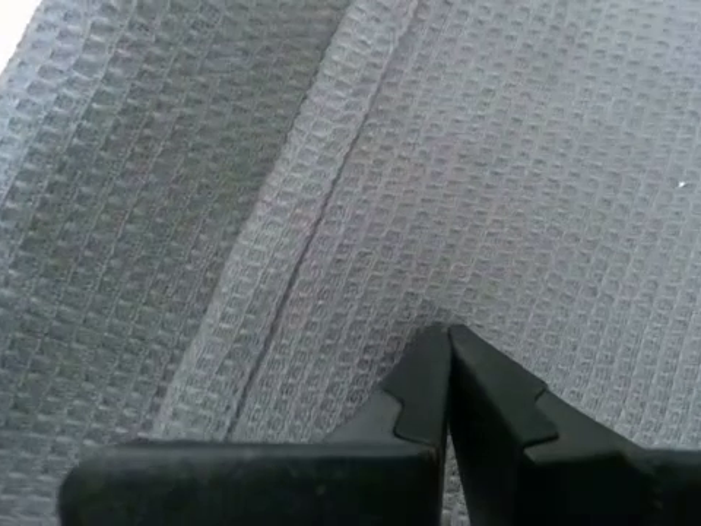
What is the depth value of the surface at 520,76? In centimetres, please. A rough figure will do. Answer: 11 centimetres
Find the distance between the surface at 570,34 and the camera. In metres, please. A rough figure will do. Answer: 0.11 metres
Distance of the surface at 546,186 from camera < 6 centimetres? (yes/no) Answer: no
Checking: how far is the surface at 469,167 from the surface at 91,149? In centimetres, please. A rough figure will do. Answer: 8 centimetres
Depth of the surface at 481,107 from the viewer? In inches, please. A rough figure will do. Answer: 4 inches
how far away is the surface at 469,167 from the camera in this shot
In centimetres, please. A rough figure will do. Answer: 11 centimetres
